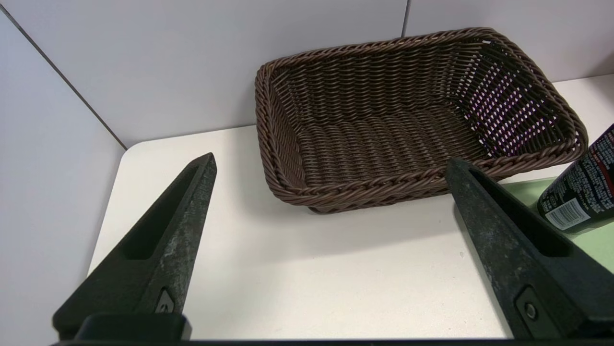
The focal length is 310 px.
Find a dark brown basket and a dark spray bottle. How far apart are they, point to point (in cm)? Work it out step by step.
Dark brown basket: pixel (407, 120), depth ≈ 41.8 cm
Dark spray bottle: pixel (581, 191), depth ≈ 26.6 cm
Offset in the image plane ≈ 13.2 cm
Depth offset = 41.8 − 26.6 = 15.2 cm
Total distance = √(offset in the image plane² + depth offset²) = √(13.2² + 15.2²) = 20.1 cm
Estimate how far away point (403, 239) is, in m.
0.336
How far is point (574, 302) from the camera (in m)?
0.062
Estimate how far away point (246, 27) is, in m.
0.342
